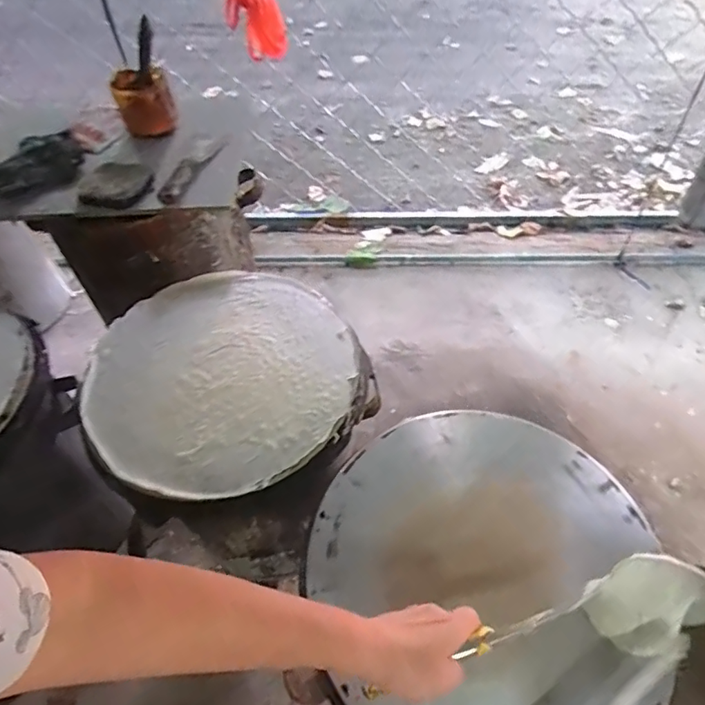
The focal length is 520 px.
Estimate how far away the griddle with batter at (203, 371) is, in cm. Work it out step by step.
Edge pixels: (80, 385), (357, 385)
Physical size ≈ 40.0 cm
Size in pixels = 357 − 80 = 277 px
Depth = focal length × physical size / size in pixels = 520 × 40.0 / 277 = 75.1 cm
